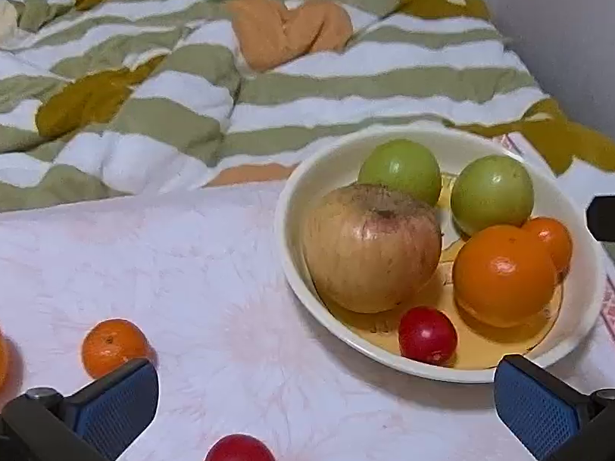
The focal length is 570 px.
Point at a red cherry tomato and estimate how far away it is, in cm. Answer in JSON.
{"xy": [427, 335], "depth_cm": 27.7}
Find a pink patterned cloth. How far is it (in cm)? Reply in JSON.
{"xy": [207, 285], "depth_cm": 32.3}
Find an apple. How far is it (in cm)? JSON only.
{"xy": [372, 248], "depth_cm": 26.8}
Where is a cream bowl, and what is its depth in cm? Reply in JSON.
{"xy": [586, 315], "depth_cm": 28.5}
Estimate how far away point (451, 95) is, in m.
0.799
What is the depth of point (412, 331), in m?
0.280
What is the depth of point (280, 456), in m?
0.256
